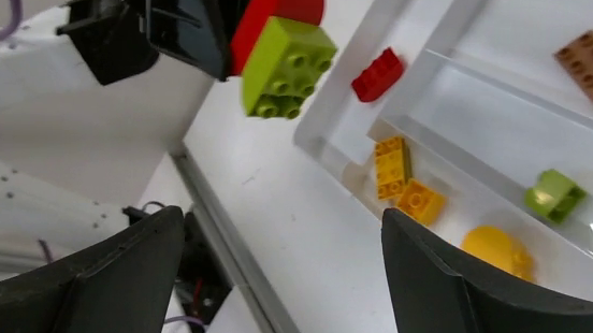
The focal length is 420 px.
1. If a tool sweeps the lime green brick located at (293, 52) rightward in the camera image, does the lime green brick located at (293, 52) get closer to the small red plastic brick located at (387, 68)?
Yes
2. With a horizontal ruler's zero at the left edge of the photo, which has the larger reading, the lime green brick located at (293, 52) or the small red plastic brick located at (387, 68)?
The small red plastic brick
